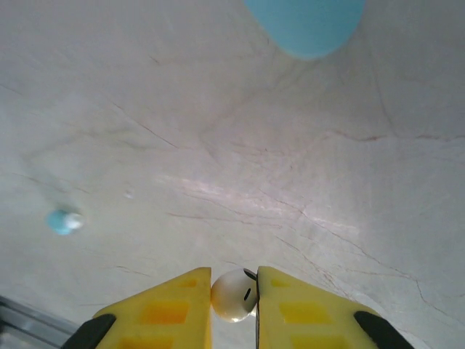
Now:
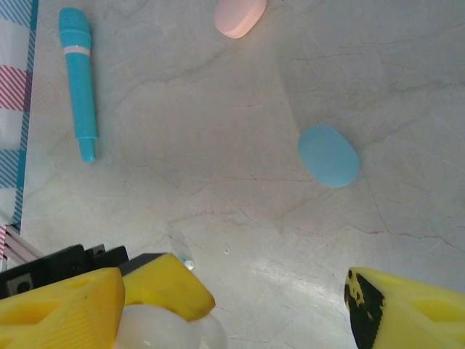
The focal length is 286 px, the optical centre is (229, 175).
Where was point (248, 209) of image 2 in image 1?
[153, 121]
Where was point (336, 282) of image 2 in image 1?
[305, 221]
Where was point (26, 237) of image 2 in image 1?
out of view
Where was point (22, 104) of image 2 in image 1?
out of view
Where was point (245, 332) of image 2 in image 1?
hidden
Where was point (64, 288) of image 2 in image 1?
on the gripper
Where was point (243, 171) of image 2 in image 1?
[134, 50]
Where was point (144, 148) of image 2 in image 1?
out of view
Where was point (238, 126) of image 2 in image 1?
out of view
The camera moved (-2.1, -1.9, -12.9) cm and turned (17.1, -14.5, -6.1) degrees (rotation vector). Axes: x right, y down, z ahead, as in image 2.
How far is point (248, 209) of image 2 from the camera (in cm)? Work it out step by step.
In image 1: (153, 121)
Lens distortion: small
Without the rotation = (153, 121) rotated by (-17.1, 14.5, 6.1) degrees = (229, 204)
Shift in x = 229 - 248 = -19 px
Pixels from centre = 229 - 229 = 0 px
Depth = (focal length · move right - pixels from centre · move ahead) / shift = (286 · (-2.1) - 0 · (-12.9)) / (-19) = (-600.6 - 0) / (-19) = -600.6 / (-19) = 31.6 cm
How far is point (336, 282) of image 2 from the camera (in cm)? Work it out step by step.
In image 1: (305, 221)
Lens distortion: small
Without the rotation = (305, 221) rotated by (-17.1, 14.5, 6.1) degrees = (393, 342)
Shift in y = 342 - 282 = 60 px
Pixels from centre = 342 - 175 = 167 px
Depth = (focal length · move down - pixels from centre · move ahead) / shift = (286 · (-1.9) - 167 · (-12.9)) / 60 = (-543.4 - (-2154.3)) / 60 = 1610.9 / 60 = 26.8 cm
